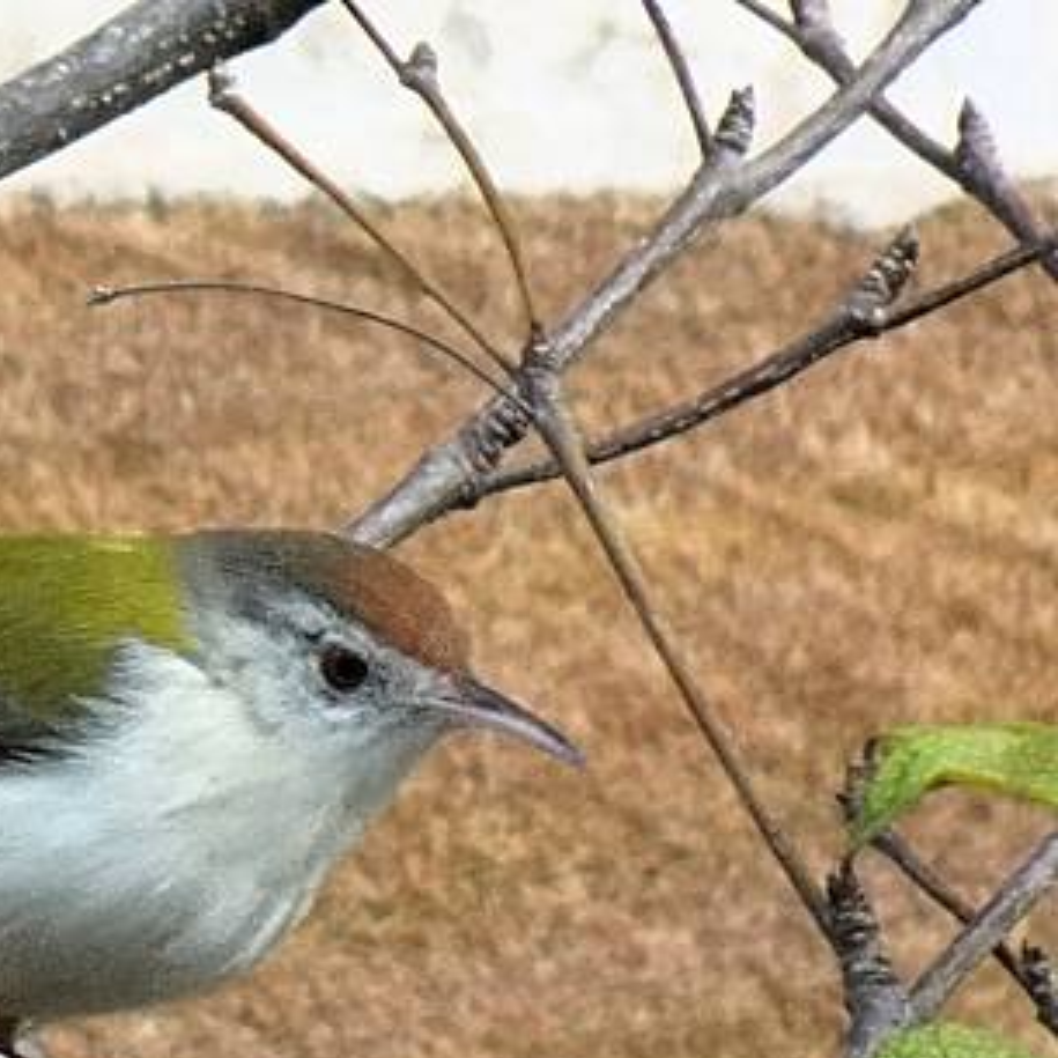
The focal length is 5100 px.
Which is nearer to the camera, would you say: the small bird near x=32, y=723 or the thin twig near x=664, y=633?
Answer:
The thin twig.
